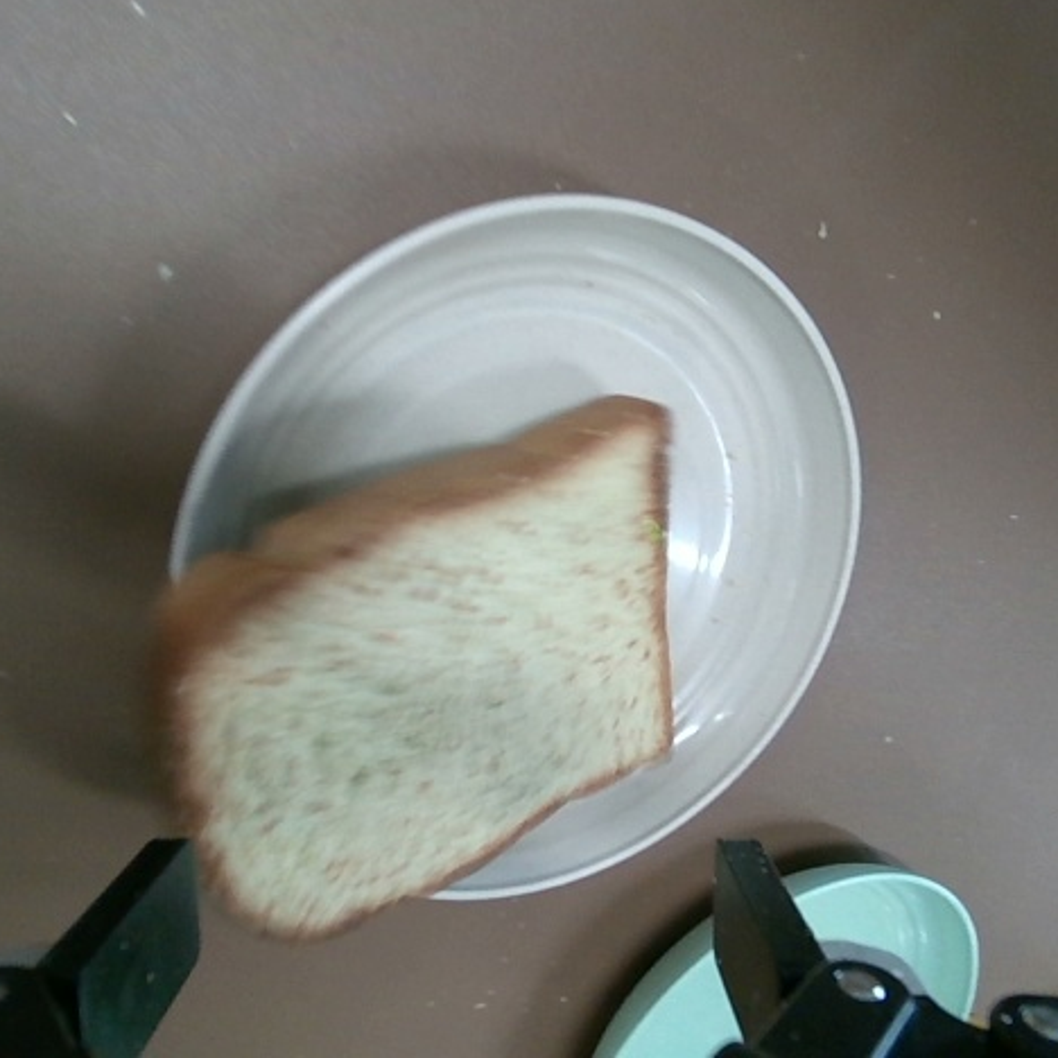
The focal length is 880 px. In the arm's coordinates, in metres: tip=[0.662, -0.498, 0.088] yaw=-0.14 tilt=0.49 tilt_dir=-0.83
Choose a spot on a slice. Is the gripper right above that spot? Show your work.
Slice: pixel (428, 661)
Where the gripper would land: (393, 726)
Offset right in the image ≈ 0.009 m
Offset up in the image ≈ 0.013 m
Image right, in the arm's axes = (cos(yaw), sin(yaw)) = (cos(-0.14), sin(-0.14)) = (0.990, -0.140)
Image up, in the arm's axes = (-sin(yaw), cos(yaw)) = (0.140, 0.990)
Move = offset right × image right + offset up × image up = 0.009 × (0.990, -0.140) + 0.013 × (0.140, 0.990) = (0.011, 0.012) m
Goal = tip + move = (0.662, -0.498) + (0.011, 0.012) = (0.673, -0.486) m
Distance to move = √(0.011² + 0.012²) = 0.016 m
Lined up (within 0.02 m)? 0.016 < 0.02, so yes
